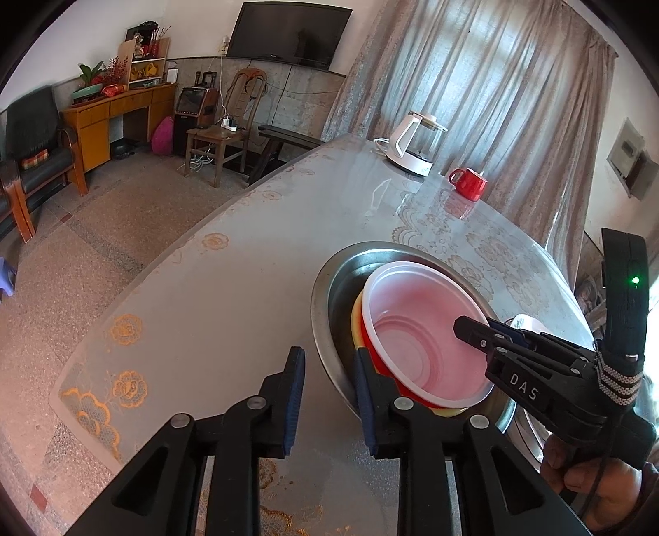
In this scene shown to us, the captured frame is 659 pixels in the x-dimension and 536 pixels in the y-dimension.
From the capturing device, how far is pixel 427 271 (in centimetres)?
18.7

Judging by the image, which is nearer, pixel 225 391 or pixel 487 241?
pixel 225 391

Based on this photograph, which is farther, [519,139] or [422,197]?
[519,139]

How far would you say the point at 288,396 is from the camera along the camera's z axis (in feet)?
0.265

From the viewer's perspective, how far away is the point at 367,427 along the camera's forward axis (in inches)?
2.89

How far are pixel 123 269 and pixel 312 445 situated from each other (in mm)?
1388

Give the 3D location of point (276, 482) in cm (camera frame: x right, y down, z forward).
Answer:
(-2.9, 11.2, 11.3)

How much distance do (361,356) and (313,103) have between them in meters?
2.109

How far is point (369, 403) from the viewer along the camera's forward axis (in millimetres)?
79

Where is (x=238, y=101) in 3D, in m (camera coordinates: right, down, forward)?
(-0.753, -1.584, 1.620)

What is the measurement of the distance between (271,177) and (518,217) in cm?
190.5

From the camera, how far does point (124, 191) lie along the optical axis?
138.6 centimetres

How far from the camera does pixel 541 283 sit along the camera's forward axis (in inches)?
18.51

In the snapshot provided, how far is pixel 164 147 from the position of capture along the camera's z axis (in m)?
1.768

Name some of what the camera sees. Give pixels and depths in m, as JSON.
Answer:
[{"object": "steel basin", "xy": [325, 288], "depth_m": 0.151}]

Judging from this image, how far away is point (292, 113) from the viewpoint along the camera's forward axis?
1.700m

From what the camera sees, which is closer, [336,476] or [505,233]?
[336,476]

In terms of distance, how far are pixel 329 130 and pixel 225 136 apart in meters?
0.793
